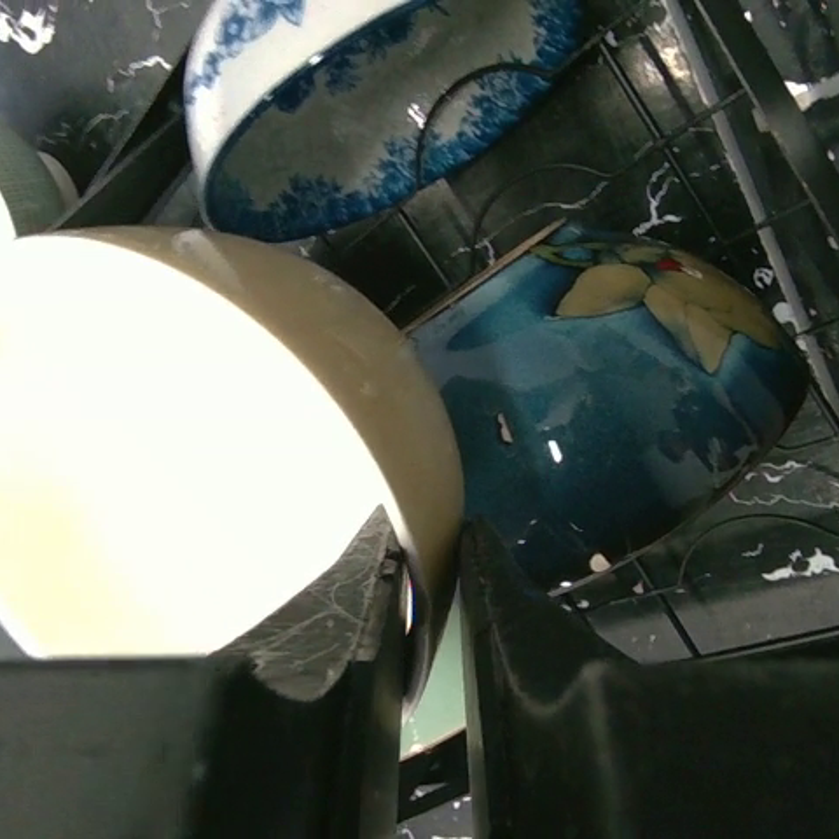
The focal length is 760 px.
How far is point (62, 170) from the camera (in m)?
0.37
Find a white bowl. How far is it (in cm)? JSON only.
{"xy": [325, 147], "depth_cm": 25.6}
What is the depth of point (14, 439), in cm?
16.4
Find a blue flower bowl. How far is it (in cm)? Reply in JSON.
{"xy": [614, 366], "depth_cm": 16.4}
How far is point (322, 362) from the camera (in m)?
0.12
